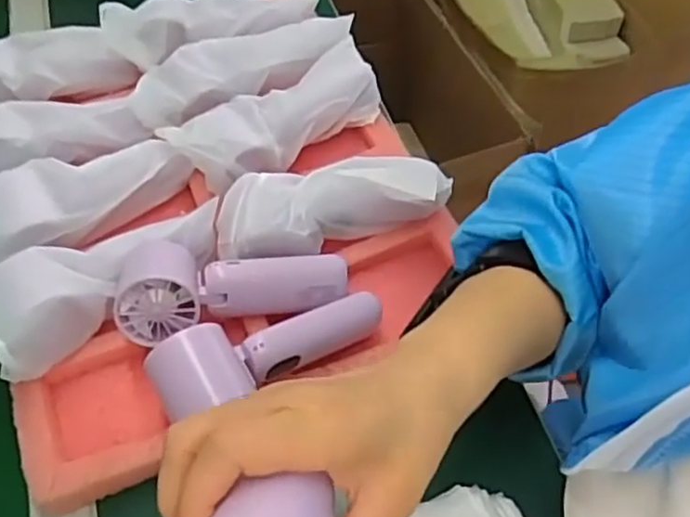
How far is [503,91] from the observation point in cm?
99.5

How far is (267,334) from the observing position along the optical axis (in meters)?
0.436

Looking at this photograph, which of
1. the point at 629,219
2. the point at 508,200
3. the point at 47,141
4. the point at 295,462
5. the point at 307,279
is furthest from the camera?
the point at 47,141

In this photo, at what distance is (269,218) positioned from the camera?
19.07 inches

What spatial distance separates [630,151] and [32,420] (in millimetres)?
394

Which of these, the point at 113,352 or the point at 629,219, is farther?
the point at 113,352

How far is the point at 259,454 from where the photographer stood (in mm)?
264

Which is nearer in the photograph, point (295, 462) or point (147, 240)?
point (295, 462)

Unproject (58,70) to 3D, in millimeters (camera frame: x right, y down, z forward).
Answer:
(-249, -164, 597)

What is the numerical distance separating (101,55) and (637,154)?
479 millimetres

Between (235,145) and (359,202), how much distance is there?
11.1 centimetres

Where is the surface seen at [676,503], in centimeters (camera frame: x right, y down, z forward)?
(13.4, 9.9, 28.2)

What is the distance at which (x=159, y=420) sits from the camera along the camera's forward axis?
18.23 inches

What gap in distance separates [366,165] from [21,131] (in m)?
0.272

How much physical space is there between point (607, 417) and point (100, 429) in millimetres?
318

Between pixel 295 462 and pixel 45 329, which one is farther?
pixel 45 329

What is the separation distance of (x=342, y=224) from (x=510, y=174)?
130 millimetres

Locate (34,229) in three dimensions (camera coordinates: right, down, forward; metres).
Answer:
(-0.223, -0.021, 0.497)

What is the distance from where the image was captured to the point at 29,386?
465 millimetres

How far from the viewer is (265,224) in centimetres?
48.3

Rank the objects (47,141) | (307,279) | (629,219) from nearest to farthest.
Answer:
(629,219) → (307,279) → (47,141)

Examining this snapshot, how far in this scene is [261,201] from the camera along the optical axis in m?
0.493

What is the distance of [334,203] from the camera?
49.4 cm
